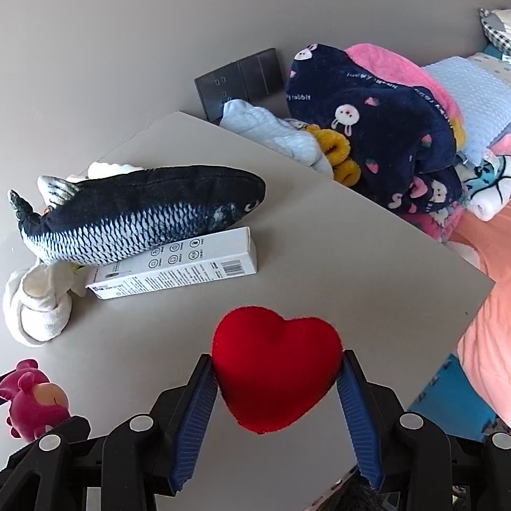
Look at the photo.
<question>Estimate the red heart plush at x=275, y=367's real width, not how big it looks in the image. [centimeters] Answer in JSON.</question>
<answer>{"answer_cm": 4.2}</answer>
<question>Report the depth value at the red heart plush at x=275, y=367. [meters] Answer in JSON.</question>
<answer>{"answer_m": 0.105}</answer>
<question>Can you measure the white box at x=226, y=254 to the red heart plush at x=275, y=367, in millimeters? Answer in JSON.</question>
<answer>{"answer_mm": 132}</answer>
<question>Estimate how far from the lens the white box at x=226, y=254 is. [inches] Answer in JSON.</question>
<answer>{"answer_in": 8.8}</answer>
